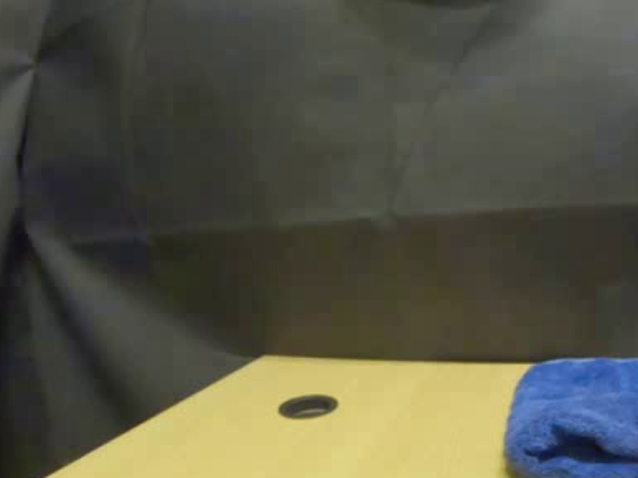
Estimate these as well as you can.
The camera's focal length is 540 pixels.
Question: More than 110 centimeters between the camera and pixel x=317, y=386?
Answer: no

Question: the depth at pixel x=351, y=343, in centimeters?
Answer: 63.9 centimeters from the camera.

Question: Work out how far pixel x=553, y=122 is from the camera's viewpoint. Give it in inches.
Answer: 19.9 inches or so.

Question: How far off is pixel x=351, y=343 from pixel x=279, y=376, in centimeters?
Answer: roughly 10.3 centimeters

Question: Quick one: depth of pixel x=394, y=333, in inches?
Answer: Depth: 24.0 inches.

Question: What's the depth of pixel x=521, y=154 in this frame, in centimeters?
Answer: Approximately 52.2 centimeters.

